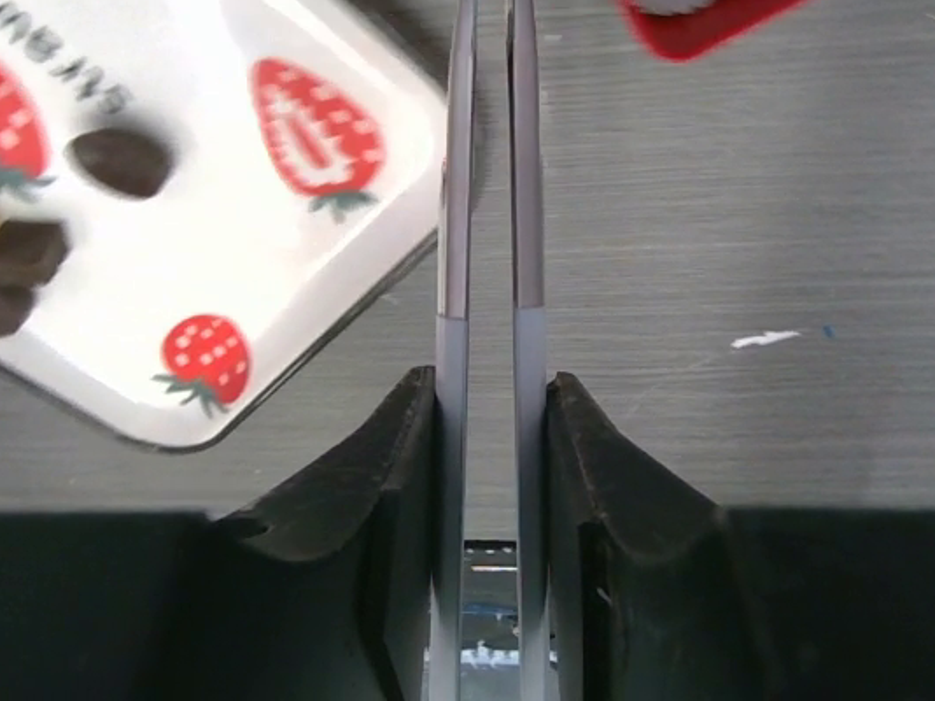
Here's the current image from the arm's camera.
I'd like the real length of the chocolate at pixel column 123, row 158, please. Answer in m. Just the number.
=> 0.036
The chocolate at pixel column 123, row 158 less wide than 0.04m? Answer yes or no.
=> Yes
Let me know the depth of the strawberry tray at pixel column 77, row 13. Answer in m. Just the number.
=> 0.271
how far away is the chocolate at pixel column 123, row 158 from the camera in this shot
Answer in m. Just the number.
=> 0.286
